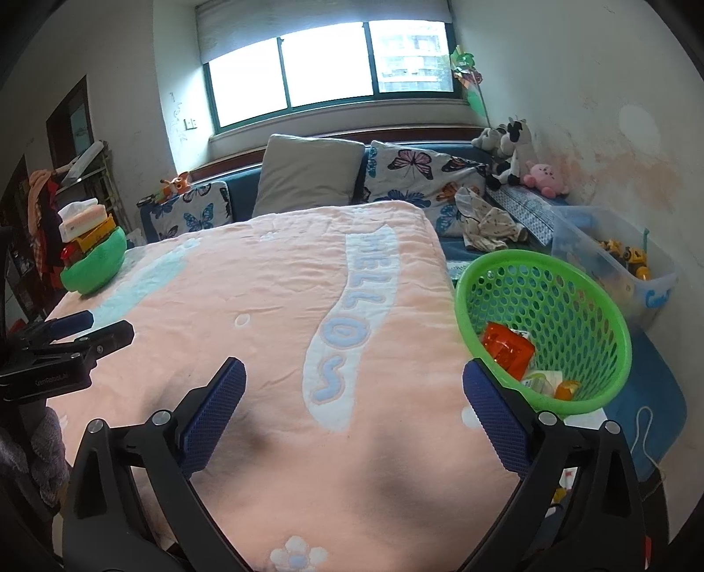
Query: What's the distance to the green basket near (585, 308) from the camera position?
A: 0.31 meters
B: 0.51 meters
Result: A
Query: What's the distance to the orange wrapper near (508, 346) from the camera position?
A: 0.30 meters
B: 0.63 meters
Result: A
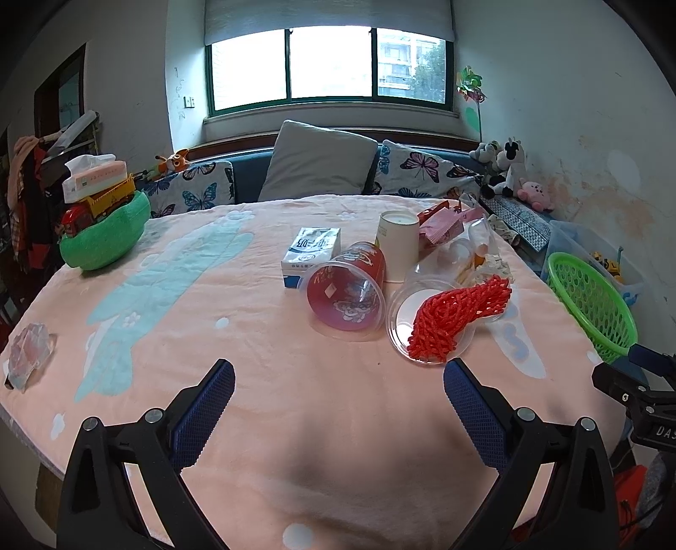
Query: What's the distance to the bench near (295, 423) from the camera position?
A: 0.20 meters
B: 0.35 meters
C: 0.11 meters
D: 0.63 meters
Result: A
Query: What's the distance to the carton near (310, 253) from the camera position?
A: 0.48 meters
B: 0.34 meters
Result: B
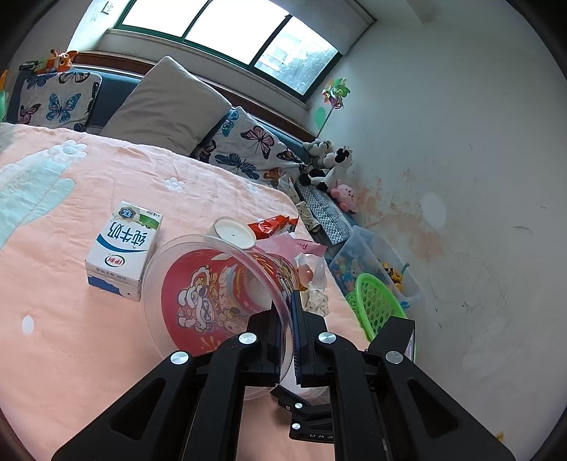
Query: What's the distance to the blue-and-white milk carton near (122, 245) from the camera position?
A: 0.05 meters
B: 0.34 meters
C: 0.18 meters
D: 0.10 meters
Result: C
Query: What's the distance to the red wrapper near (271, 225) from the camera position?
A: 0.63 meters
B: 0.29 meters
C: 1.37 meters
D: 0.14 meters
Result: B
